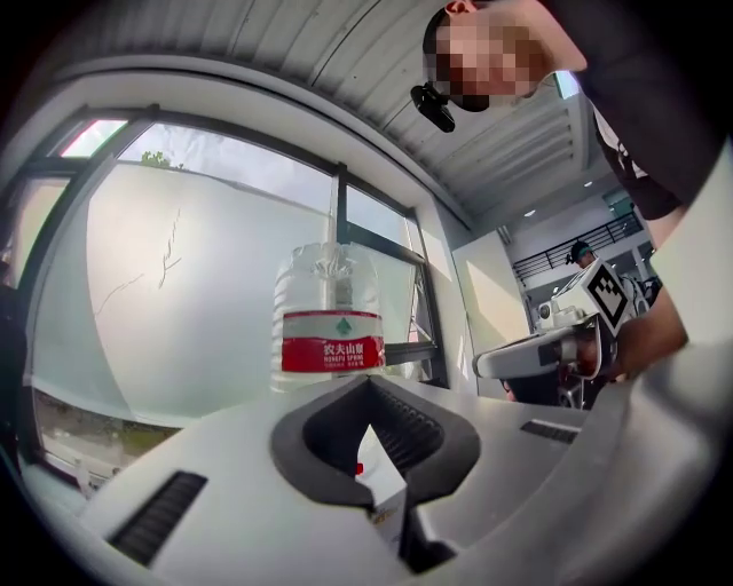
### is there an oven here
No

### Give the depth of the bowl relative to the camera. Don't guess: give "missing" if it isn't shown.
missing

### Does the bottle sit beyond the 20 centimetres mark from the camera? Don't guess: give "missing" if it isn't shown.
Yes

